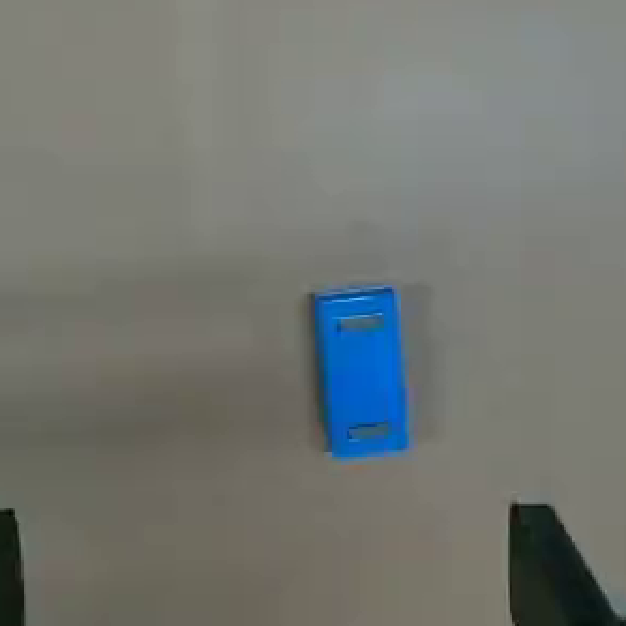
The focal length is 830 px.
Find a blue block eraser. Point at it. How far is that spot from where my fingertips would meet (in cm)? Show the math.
Where the fingertips would meet: pixel (272, 511), depth ≈ 15.6 cm
Blue block eraser: pixel (354, 318), depth ≈ 53.9 cm
Forward = object depth - fingertip depth = 53.9 - 15.6 = 38.3 cm
Right of the fingertips ≈ 3.2 cm
Down from the fingertips ≈ 0.9 cm
Straight-line distance = sqrt(forward^2 + right^2 + down^2) = sqrt(38.3^2 + 3.2^2 + 0.9^2) = 38.4 cm
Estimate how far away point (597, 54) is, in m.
0.56
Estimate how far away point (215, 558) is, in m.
0.58
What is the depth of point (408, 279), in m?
0.57
